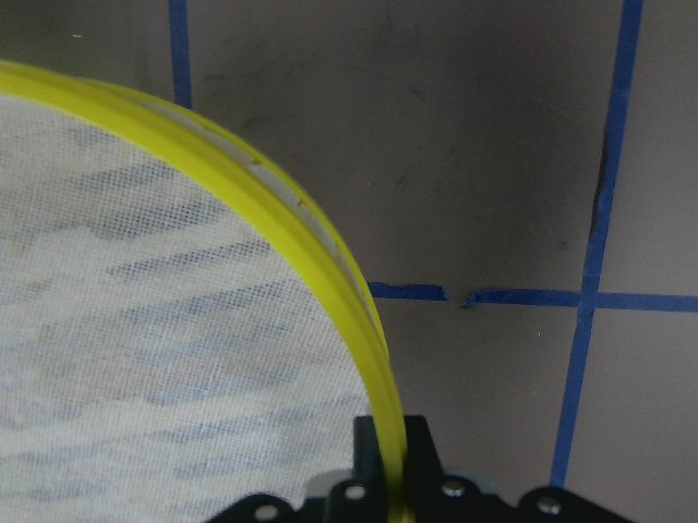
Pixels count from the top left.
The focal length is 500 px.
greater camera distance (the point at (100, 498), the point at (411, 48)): the point at (411, 48)
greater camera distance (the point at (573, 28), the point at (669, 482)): the point at (669, 482)
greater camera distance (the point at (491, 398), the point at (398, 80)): the point at (491, 398)
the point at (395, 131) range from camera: 281 millimetres
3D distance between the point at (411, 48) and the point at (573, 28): 84 millimetres
